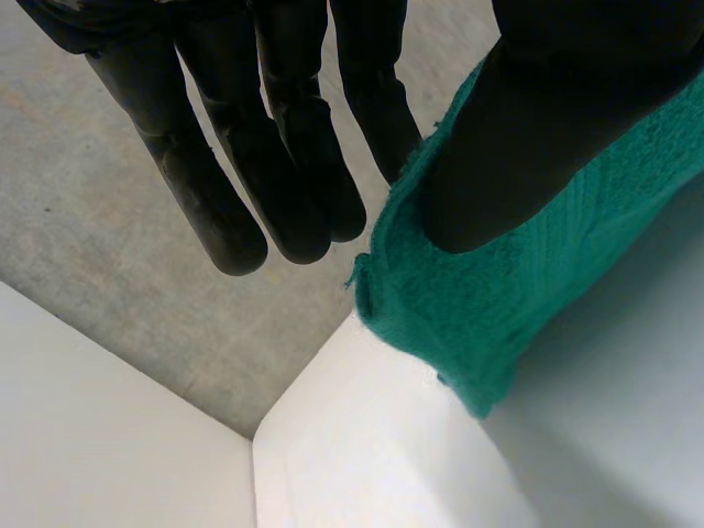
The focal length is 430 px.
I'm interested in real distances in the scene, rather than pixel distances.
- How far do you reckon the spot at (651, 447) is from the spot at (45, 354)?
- 65.5cm
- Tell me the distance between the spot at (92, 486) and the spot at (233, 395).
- 31.7cm
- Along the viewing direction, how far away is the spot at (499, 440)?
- 35.8cm
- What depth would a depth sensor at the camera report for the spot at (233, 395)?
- 74.7cm
